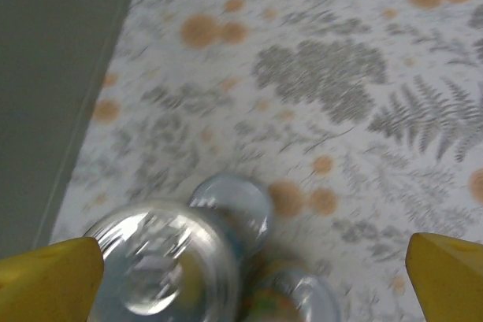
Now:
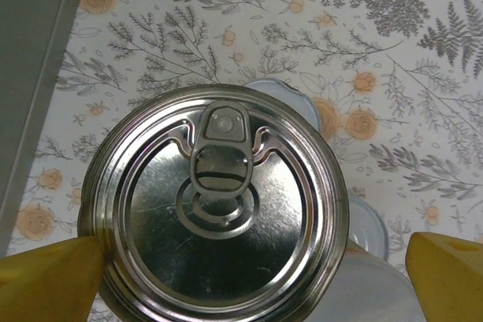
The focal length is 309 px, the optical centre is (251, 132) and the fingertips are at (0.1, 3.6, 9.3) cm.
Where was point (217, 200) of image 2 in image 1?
[146, 284]
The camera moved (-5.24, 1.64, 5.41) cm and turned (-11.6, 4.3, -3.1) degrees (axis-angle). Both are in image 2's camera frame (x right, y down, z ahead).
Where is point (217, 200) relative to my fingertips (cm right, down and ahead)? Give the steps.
Match in image 1: (146, 284)
Lens distortion: small
Without the rotation = (146, 284) rotated by (11.6, -4.3, 3.1) degrees = (122, 209)
Shift in x = 122 - 217 = -95 px
Pixels from centre = 122 - 251 = -129 px
Depth = (focal length * move right - pixels from centre * move ahead) / shift = (309 * (-5.24) - (-129) * 5.41) / (-95) = (-1619.16 - (-697.89)) / (-95) = -921.27 / (-95) = 9.7 cm
Right of the camera = (x - centre x) * depth / focal length = (217 - 251) * 9.7 / 309 = -1.1 cm
Down from the camera = (y - centre y) * depth / focal length = (200 - 132) * 9.7 / 309 = 2.1 cm
From the fingertips = (right, down, depth) - fingertips = (-1.1, 2.1, 9.7) - (0.1, 3.6, 9.3) = (-1.2, -1.5, 0.4) cm
Between the fingers? maybe
